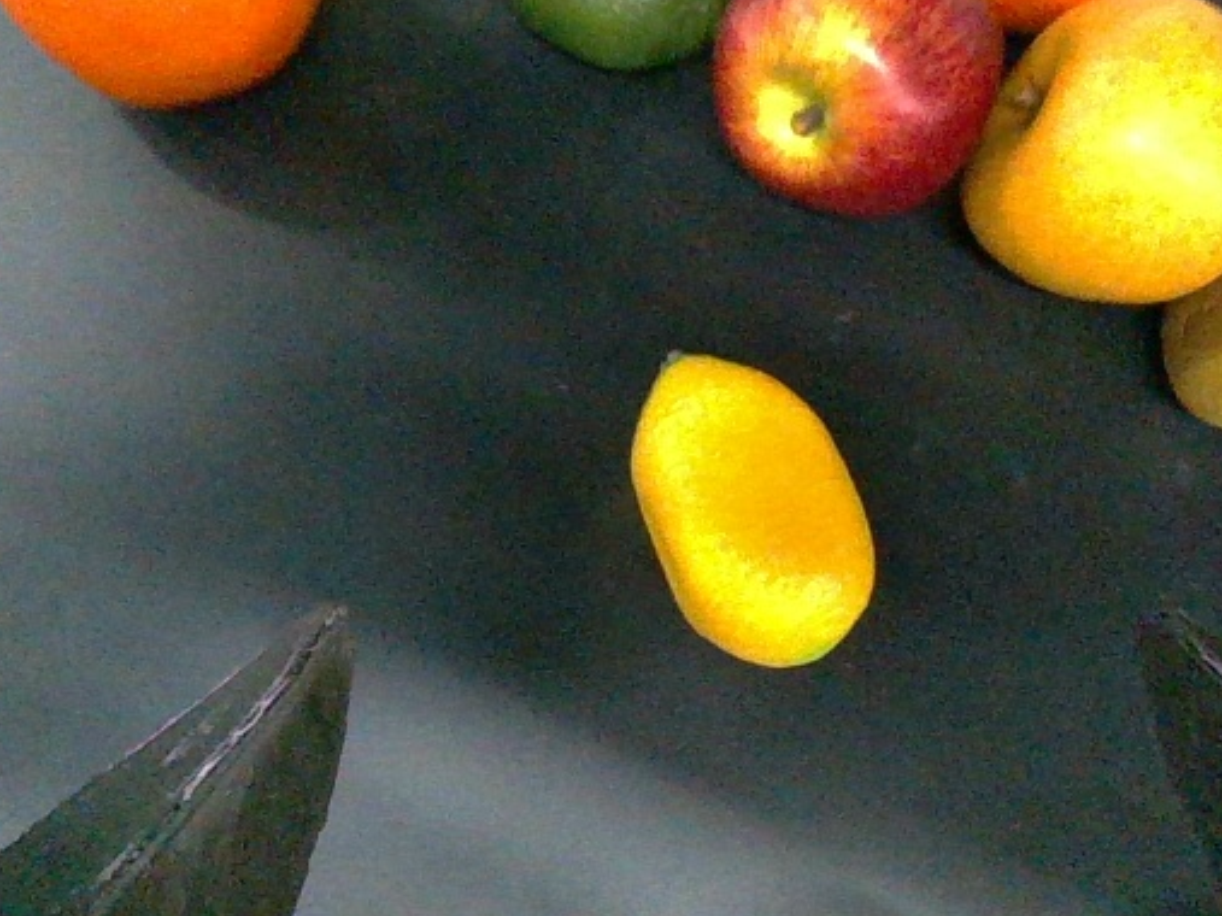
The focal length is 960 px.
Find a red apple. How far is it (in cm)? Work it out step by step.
Pixel: (856, 68)
Edges: (724, 23), (990, 112)
Size in pixels = √((990 − 724)² + (112 − 23)²) = 280 px
Actual size ≈ 7.3 cm
Depth = focal length × actual size / size in pixels = 960 × 7.3 / 280 = 25.0 cm
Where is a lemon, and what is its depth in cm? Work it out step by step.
Pixel: (753, 517)
Edges: (684, 355), (814, 658)
Size in pixels = √((814 − 684)² + (658 − 355)²) = 330 px
Actual size ≈ 7.9 cm
Depth = focal length × actual size / size in pixels = 960 × 7.9 / 330 = 23.0 cm
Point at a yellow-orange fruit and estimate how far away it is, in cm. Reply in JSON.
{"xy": [1129, 138], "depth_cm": 22.9}
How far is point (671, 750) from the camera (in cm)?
24.5
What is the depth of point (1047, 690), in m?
0.257
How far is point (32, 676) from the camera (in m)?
0.241
